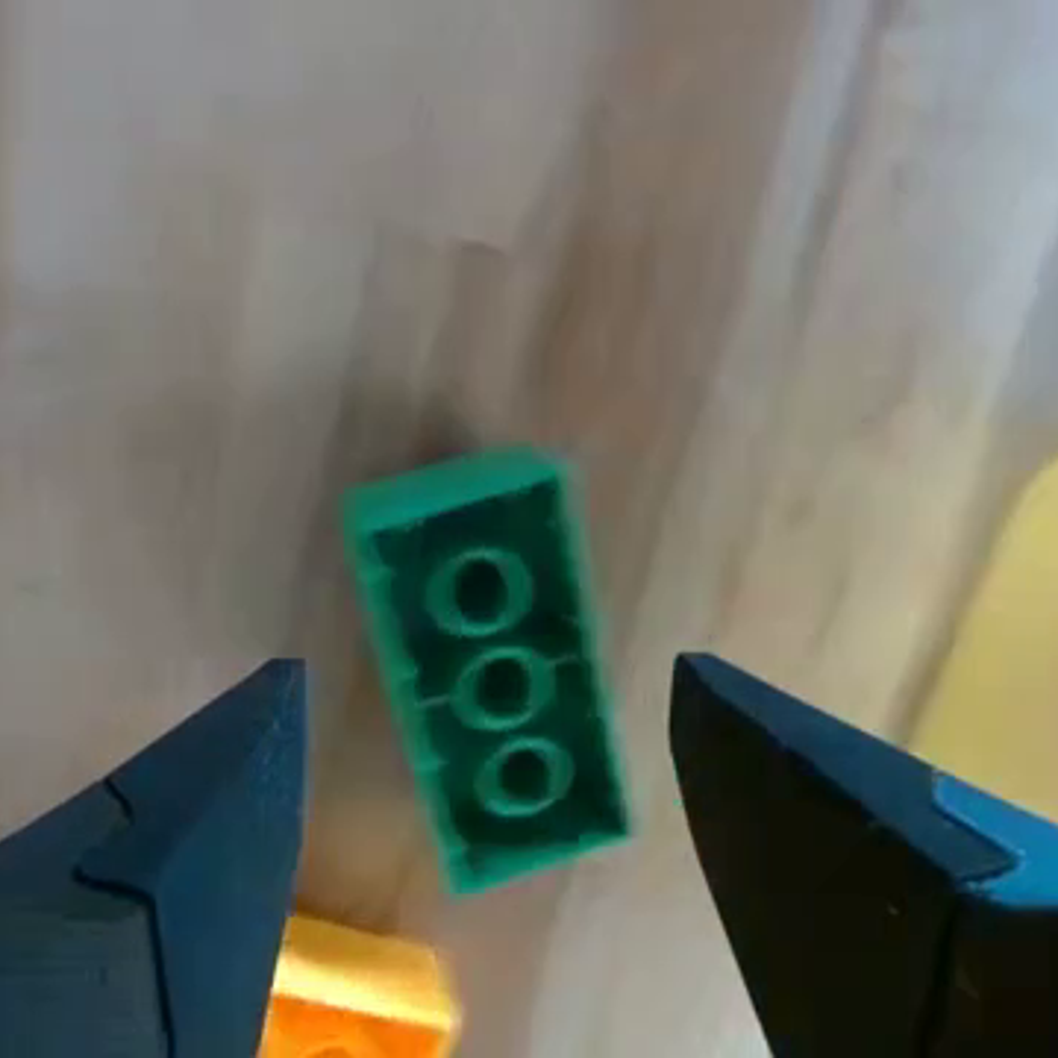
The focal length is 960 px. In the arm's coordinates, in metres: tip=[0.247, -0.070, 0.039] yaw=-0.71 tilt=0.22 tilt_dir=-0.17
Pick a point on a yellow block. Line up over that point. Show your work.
Yellow block: at (368, 988)
Going straight down, the gripper lands at: (442, 608)
Offset right in the image ≈ -0.011 m
Offset up in the image ≈ -0.067 m
Image right, in the arm's axes = (cos(yaw), sin(yaw)) = (cos(-0.71), sin(-0.71)) = (0.758, -0.652)
Image up, in the arm's axes = (-sin(yaw), cos(yaw)) = (0.652, 0.758)
Move = offset right × image right + offset up × image up = -0.011 × (0.758, -0.652) + (-0.067) × (0.652, 0.758) = (-0.052, -0.044) m
Target = tip + move = (0.247, -0.070) + (-0.052, -0.044) = (0.195, -0.114) m
Length of the move = √((-0.052)² + (-0.044)²) = 0.068 m
Lined up to begin with (within 0.02 m)? 0.068 ≥ 0.02, so no
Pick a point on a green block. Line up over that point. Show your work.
Green block: at (492, 721)
Going straight down, the gripper lands at: (442, 608)
Offset right in the image ≈ 0.007 m
Offset up in the image ≈ -0.018 m
Image right, in the arm's axes = (cos(yaw), sin(yaw)) = (cos(-0.71), sin(-0.71)) = (0.758, -0.652)
Image up, in the arm's axes = (-sin(yaw), cos(yaw)) = (0.652, 0.758)
Move = offset right × image right + offset up × image up = 0.007 × (0.758, -0.652) + (-0.018) × (0.652, 0.758) = (-0.006, -0.018) m
Target = tip + move = (0.247, -0.070) + (-0.006, -0.018) = (0.241, -0.088) m
Length of the move = √((-0.006)² + (-0.018)²) = 0.019 m
Lined up to begin with (within 0.02 m)? 0.019 < 0.02, so yes
